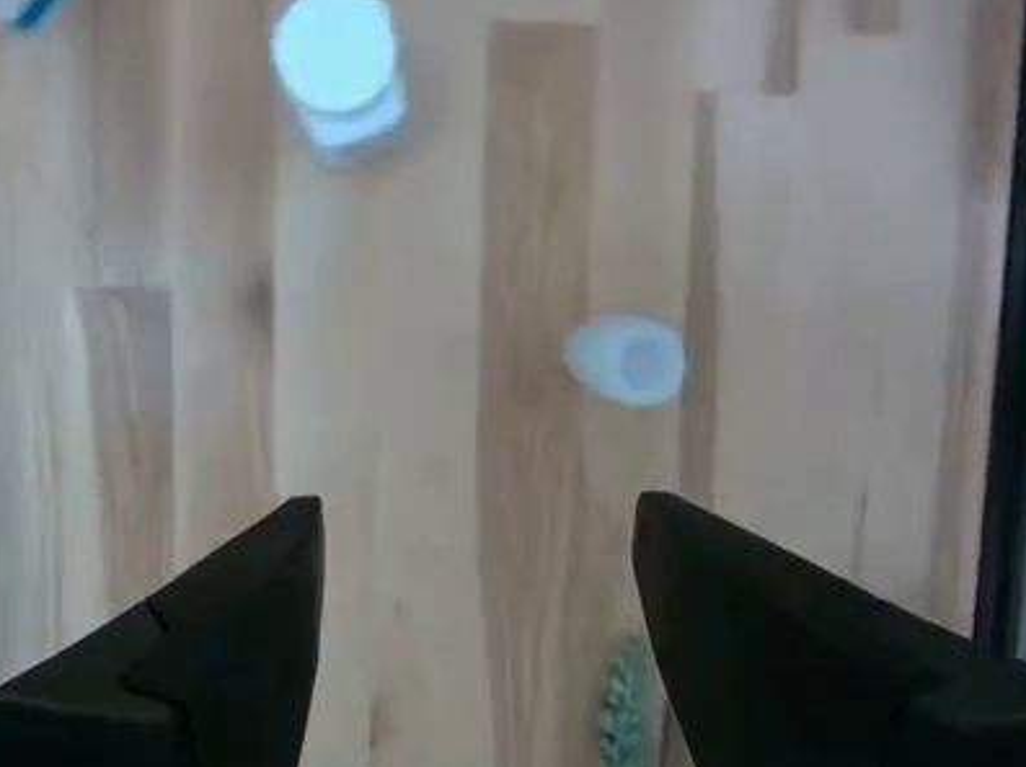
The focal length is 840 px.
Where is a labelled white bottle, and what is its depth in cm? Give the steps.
Location: (332, 34)
Endpoints: (281, 88), (400, 61)
Span in the image = √((400 − 281)² + (88 − 61)²) = 122 px
Physical span ≈ 3.9 cm
Depth = focal length × physical span ÷ span in the image = 840 × 3.9 ÷ 122 = 26.9 cm
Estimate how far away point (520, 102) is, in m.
0.354
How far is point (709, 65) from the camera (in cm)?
35.5
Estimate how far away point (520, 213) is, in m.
0.359
